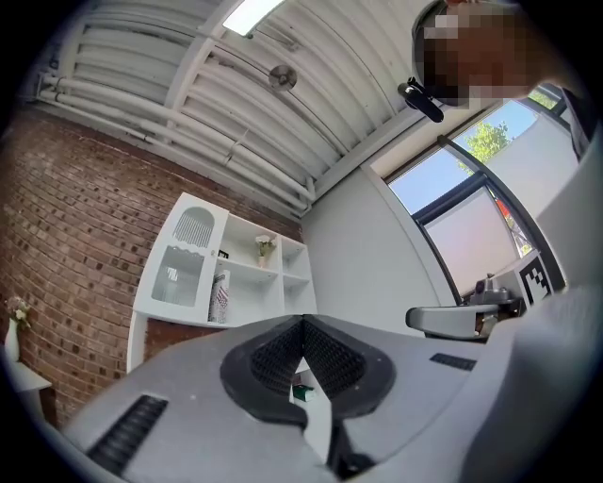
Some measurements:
The vector from the flower vase near 264,246 to the spot at pixel 382,167 has a length of one hundred sixty-three centimetres.
The camera's distance to the spot at pixel 394,184 comes out to one hundred forty-seven centimetres.
The spot at pixel 241,263 lies at a distance from the spot at pixel 424,320 of about eighty-one centimetres.
Checking the flower vase near 264,246 against the book near 218,295, the farther from the camera turns out to be the flower vase.
Depth-wise, of the spot at pixel 254,116 and the spot at pixel 424,320, the nearer is the spot at pixel 424,320.
From where the picture was taken, the spot at pixel 317,259 is about one hundred fifty-six centimetres away.
